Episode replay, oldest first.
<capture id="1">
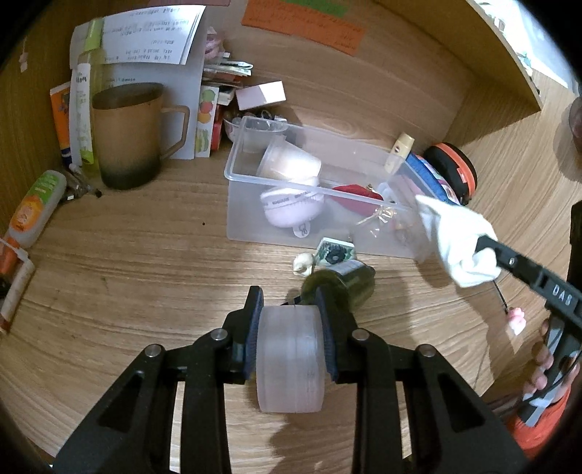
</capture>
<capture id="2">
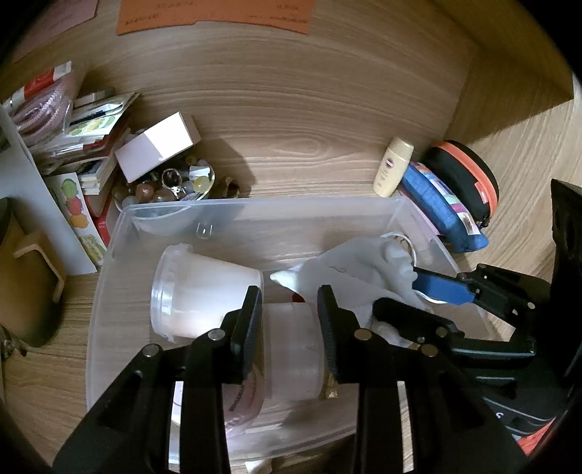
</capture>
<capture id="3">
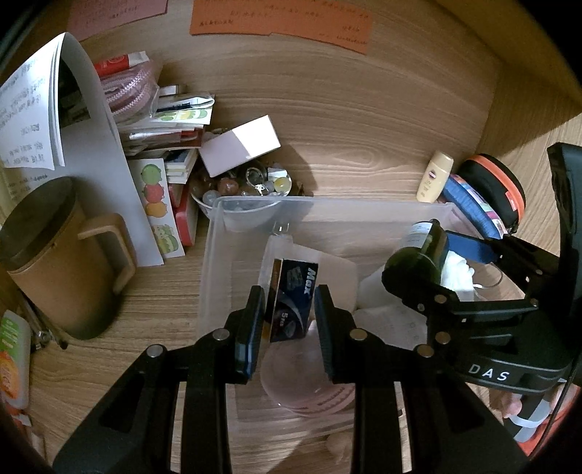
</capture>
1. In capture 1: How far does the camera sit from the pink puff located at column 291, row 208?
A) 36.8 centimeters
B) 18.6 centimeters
B
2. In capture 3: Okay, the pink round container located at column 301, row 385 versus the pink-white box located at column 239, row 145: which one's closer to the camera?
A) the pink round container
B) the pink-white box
A
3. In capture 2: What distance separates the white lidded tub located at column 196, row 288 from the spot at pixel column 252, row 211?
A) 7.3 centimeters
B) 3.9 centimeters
A
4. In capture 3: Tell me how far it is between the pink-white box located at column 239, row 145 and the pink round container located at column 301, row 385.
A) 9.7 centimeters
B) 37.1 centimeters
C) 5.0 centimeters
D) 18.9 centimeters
D
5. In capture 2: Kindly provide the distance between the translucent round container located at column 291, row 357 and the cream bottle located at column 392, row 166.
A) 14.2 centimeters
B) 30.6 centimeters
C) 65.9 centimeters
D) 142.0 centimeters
B
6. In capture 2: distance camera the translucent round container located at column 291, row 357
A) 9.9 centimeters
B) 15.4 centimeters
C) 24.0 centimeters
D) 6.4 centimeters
A
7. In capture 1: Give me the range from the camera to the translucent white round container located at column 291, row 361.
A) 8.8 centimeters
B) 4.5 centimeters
A
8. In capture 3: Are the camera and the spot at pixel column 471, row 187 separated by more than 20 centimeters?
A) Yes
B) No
A
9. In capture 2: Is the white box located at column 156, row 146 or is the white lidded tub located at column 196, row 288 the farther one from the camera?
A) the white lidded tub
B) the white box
B
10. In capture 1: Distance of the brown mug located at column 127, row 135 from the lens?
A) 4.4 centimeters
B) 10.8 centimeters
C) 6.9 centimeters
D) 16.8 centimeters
D
